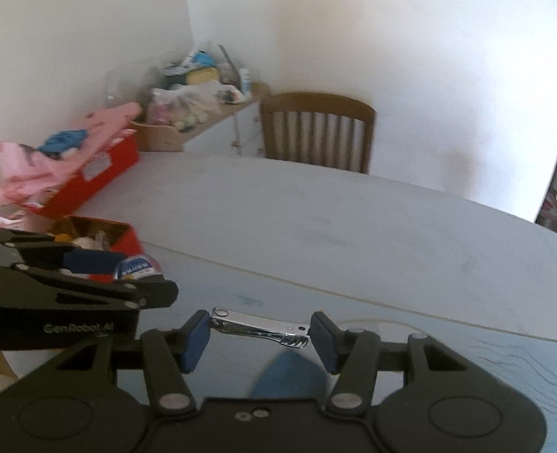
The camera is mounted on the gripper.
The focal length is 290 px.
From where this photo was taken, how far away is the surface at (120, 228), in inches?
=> 14.2 in
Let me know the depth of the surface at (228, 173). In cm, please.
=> 57.9 cm
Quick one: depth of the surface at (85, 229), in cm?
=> 39.5 cm
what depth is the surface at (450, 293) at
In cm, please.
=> 31.1 cm
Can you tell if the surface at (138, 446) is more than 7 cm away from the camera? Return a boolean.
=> false
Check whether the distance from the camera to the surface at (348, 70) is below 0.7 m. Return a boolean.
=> false
